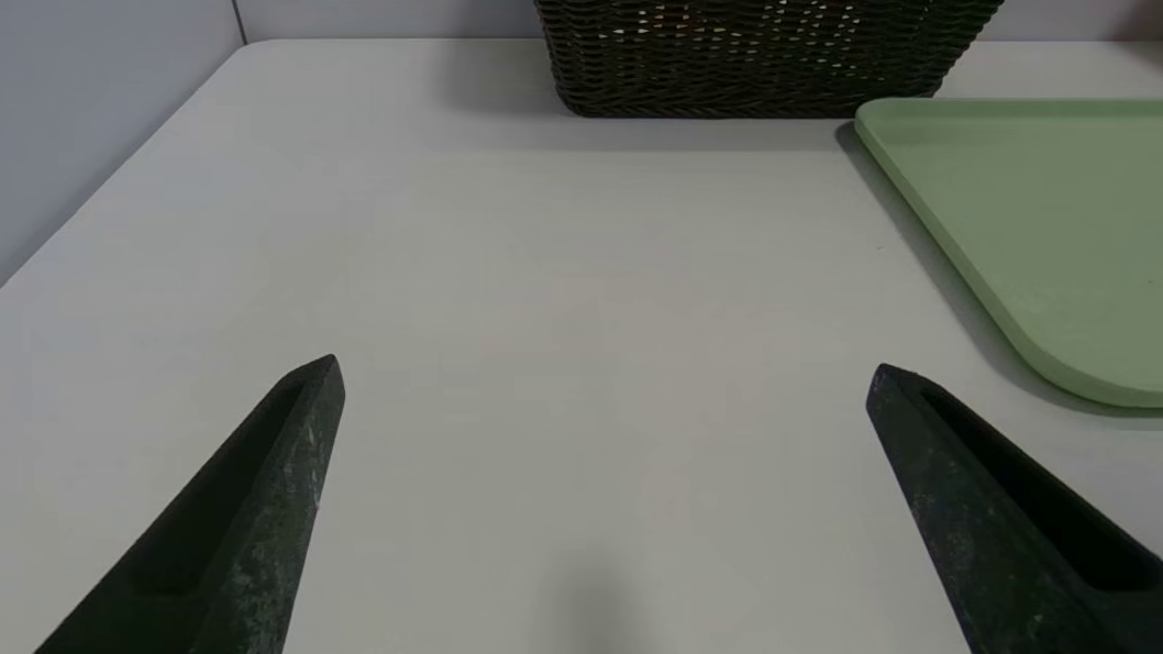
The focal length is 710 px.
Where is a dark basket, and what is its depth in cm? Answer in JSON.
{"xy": [759, 61], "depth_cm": 41.0}
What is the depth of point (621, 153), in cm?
40.9
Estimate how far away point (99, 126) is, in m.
0.39
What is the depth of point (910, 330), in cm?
28.5
